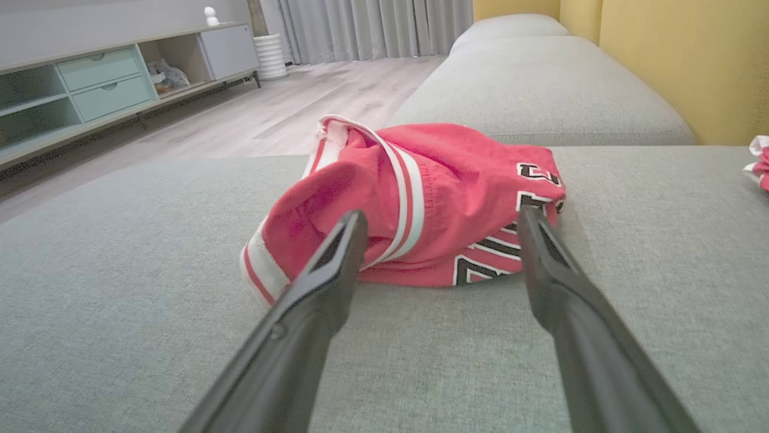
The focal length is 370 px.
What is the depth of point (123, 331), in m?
0.245
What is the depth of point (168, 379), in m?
0.211
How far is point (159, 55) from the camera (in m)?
2.458
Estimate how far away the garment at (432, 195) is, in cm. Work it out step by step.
Actual span ≈ 17.6 cm
Opposite edges: (270, 211), (562, 184)
Span in pixels = √((562 − 270)² + (211 − 184)²) = 293 px
Depth = focal length × actual span ÷ span in pixels = 370 × 17.6 ÷ 293 = 22.2 cm
